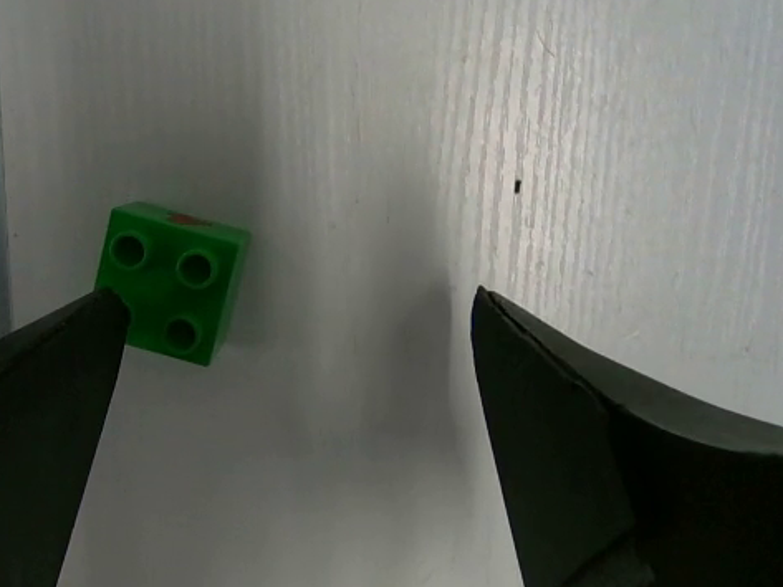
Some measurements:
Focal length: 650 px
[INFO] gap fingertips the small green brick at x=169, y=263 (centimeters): 3.1
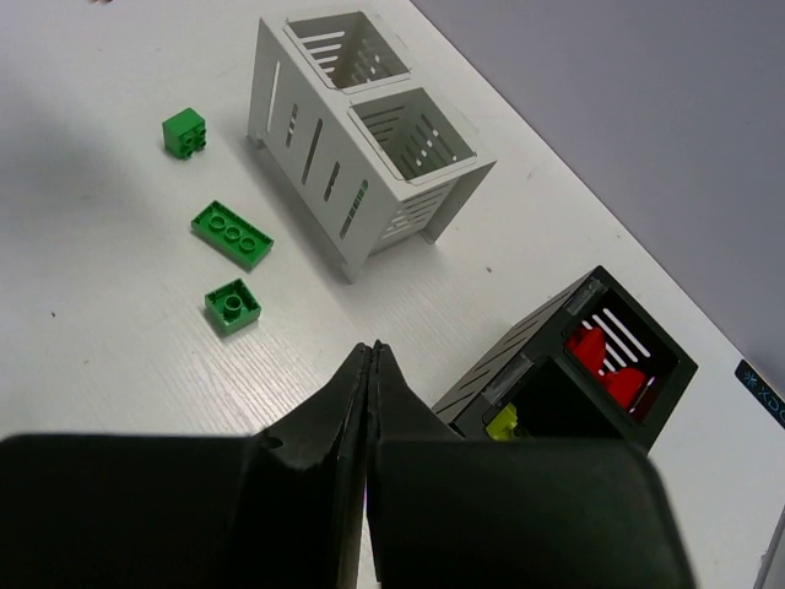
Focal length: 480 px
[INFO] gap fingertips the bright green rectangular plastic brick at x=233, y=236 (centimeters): 30.9
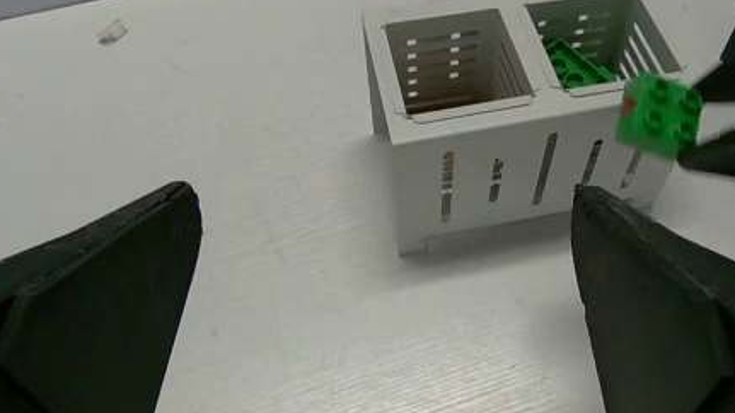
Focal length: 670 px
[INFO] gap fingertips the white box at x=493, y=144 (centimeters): 23.8
